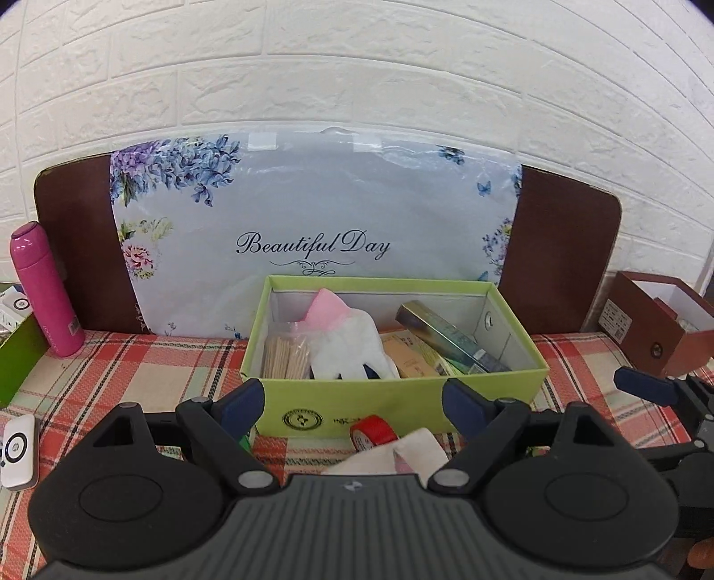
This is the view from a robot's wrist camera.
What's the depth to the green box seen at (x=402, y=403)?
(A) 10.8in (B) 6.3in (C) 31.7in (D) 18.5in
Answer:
(A)
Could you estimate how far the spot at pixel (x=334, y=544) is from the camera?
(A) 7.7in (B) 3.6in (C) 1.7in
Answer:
(C)
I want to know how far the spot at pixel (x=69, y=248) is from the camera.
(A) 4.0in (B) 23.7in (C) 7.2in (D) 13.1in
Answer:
(D)
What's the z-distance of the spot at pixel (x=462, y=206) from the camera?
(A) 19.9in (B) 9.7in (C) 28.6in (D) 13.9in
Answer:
(D)
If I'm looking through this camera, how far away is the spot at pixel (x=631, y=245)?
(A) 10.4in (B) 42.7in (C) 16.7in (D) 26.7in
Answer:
(C)
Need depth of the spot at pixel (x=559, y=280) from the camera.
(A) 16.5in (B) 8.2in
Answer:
(A)
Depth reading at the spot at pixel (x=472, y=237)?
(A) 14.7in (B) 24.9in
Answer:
(A)
